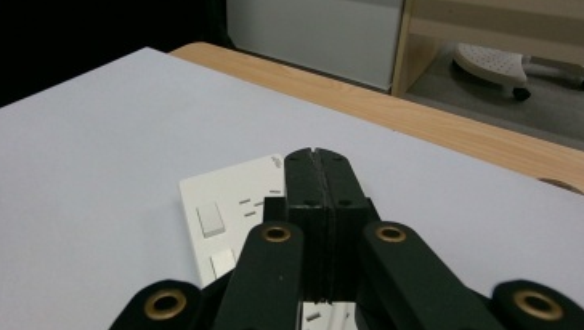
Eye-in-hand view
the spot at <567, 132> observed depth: 51 inches
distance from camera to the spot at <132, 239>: 10 inches
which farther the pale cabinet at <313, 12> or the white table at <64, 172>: The pale cabinet
